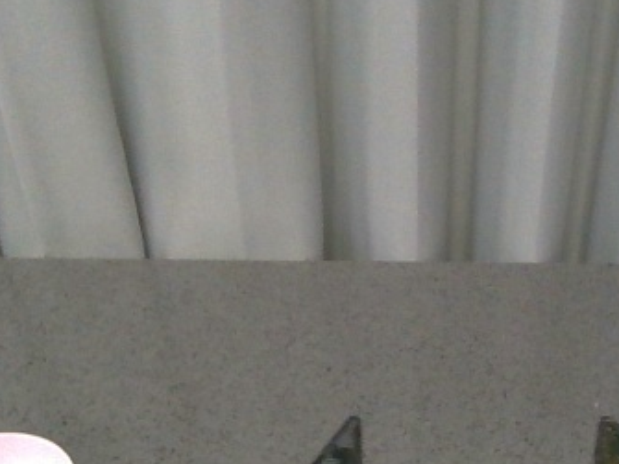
What distance separates the surface at [126, 158] from the camera in cm? Tell me briefly.
Answer: It's 72.0 cm away.
What distance separates the surface at [514, 341] from the camera in cm? Tell me briefly.
Answer: It's 58.4 cm away.
What distance separates the surface at [122, 405] from the camera in cm? Tell me briefly.
Answer: It's 55.1 cm away.
